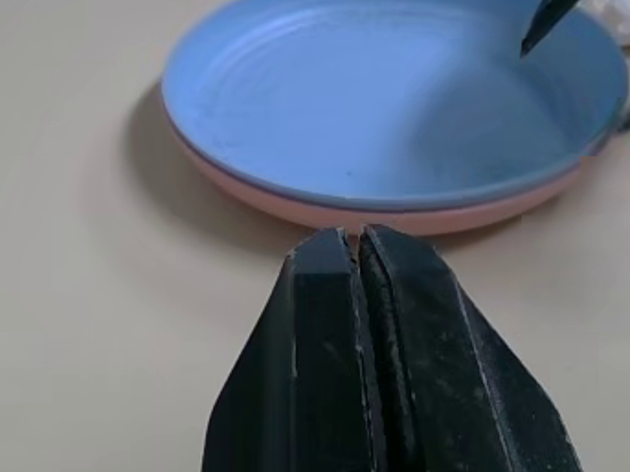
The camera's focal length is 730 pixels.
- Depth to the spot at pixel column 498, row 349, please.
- 72 millimetres.
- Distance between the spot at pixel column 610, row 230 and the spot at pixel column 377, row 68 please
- 137 millimetres.
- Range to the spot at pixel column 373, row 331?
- 74 millimetres.
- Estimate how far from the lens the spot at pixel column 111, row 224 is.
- 277 millimetres.
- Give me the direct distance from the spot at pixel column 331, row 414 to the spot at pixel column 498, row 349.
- 19 millimetres.
